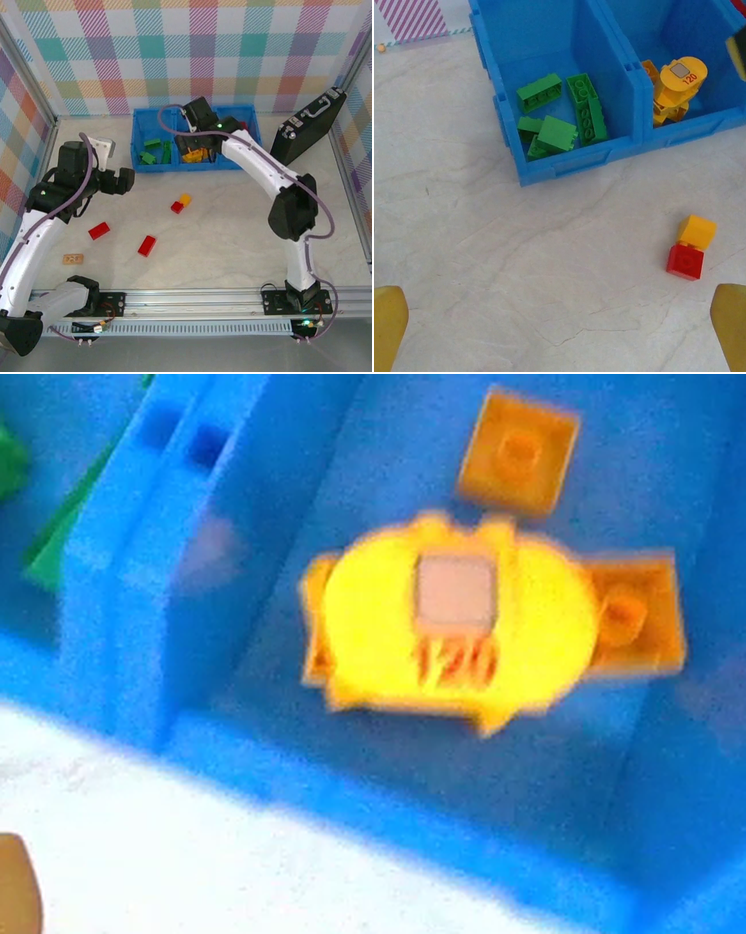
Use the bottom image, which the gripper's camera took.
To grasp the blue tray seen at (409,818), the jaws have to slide left.
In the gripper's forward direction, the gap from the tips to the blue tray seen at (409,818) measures 10.3 cm.
